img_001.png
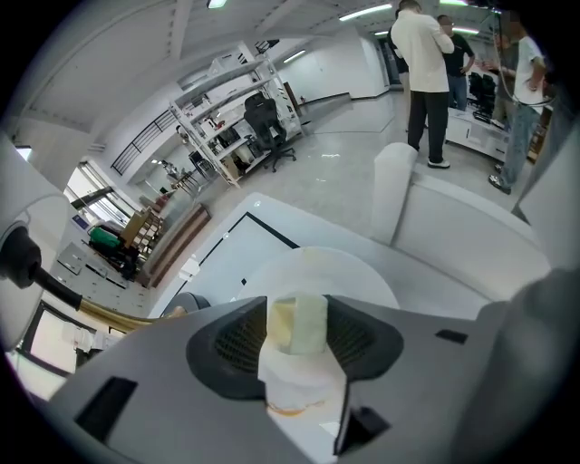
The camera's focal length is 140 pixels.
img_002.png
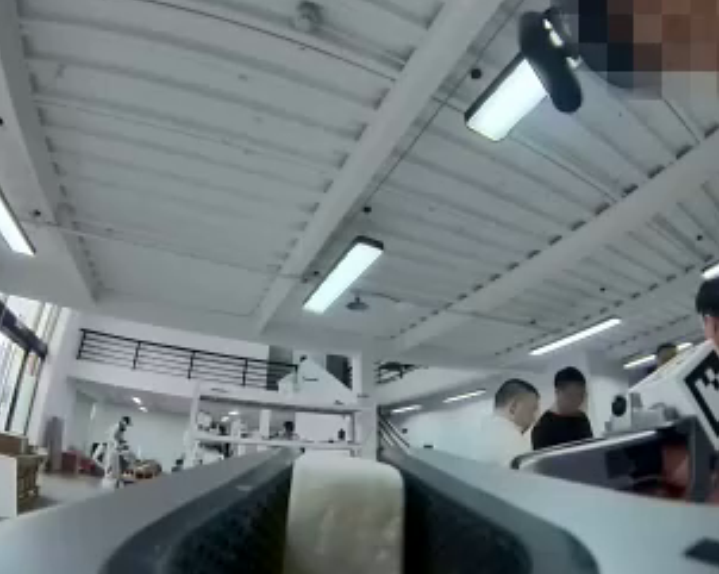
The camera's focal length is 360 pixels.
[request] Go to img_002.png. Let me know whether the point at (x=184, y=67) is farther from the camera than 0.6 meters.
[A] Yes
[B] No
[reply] A
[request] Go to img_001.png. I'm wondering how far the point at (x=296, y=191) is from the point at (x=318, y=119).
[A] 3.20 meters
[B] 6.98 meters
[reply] A
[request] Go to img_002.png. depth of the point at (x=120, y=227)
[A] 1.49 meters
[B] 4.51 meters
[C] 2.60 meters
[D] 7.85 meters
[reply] C
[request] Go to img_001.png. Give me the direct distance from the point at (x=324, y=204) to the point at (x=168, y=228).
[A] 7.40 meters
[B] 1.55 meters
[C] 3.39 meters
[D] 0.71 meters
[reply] C
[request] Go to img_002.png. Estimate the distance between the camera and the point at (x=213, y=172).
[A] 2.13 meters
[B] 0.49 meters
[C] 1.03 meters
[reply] A
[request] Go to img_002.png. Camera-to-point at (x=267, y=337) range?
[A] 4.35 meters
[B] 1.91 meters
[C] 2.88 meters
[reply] A
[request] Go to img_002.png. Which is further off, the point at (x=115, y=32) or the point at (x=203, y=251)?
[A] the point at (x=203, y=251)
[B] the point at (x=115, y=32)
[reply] A
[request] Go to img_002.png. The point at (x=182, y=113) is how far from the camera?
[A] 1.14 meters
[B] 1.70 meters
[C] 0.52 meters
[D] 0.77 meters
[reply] B
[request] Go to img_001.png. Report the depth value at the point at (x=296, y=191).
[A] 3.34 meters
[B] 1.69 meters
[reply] B
